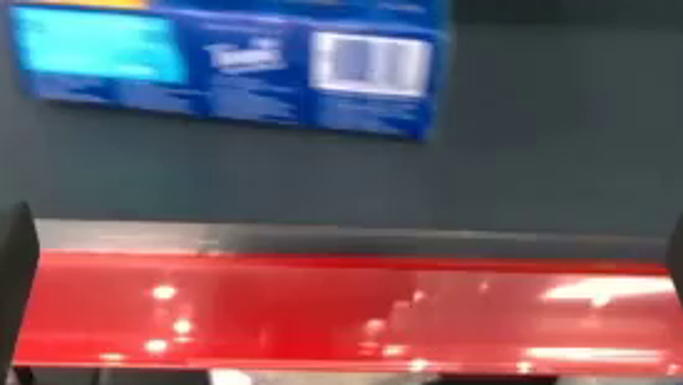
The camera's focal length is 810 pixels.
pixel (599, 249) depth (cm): 29.0
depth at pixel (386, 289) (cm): 27.2
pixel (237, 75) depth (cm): 30.8
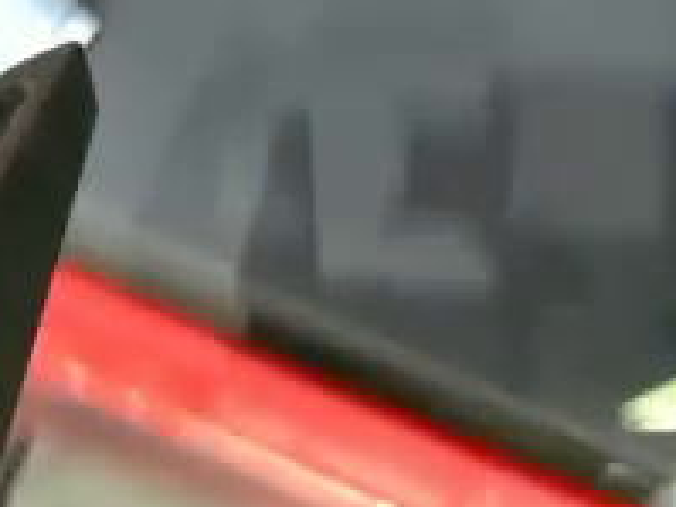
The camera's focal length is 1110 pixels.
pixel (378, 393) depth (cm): 24.8
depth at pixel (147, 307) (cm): 25.3
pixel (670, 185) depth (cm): 24.8
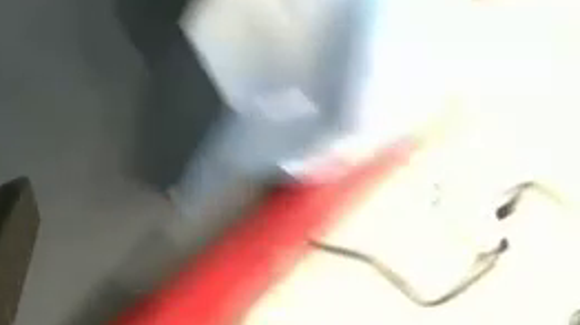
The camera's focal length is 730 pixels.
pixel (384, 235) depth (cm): 138.0
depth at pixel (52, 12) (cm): 26.0
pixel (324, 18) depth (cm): 20.6
